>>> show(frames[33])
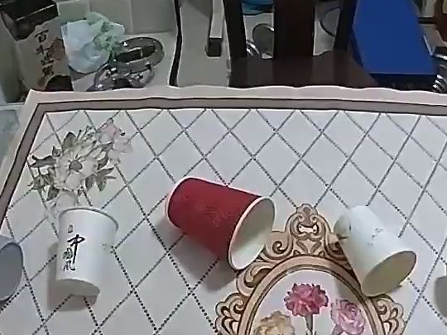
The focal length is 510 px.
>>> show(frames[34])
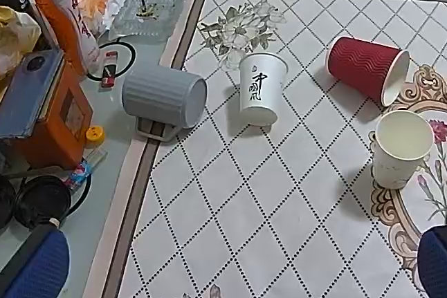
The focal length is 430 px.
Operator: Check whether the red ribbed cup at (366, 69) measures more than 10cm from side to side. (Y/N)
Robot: N
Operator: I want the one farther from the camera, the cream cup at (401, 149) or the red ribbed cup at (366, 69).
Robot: Depth comparison of the cream cup at (401, 149) and the red ribbed cup at (366, 69): the farther is the red ribbed cup.
